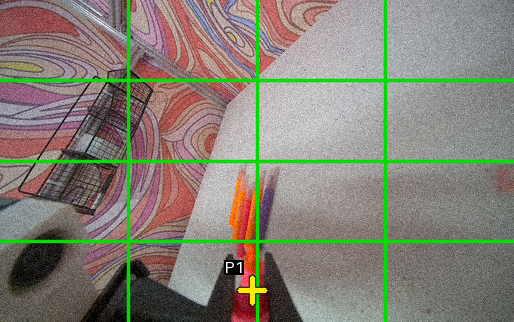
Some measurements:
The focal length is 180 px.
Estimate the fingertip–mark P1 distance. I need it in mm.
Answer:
about 27 mm
